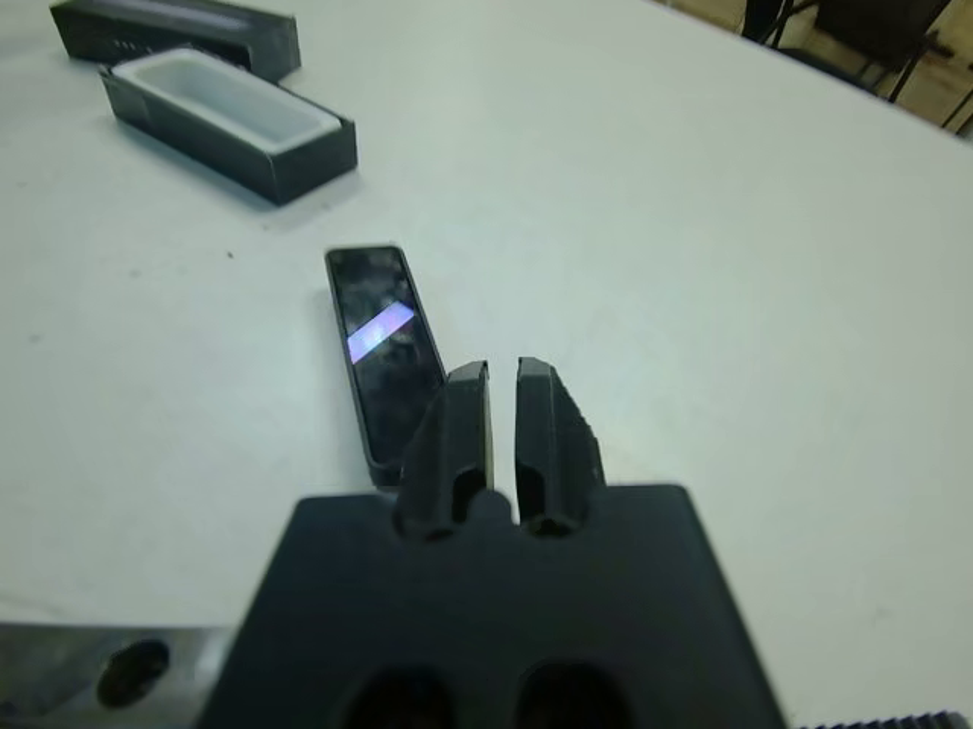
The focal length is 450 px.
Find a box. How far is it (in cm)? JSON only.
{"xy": [218, 99], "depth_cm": 21.0}
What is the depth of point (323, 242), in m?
0.18
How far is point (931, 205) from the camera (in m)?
0.33
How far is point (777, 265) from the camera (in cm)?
24.0
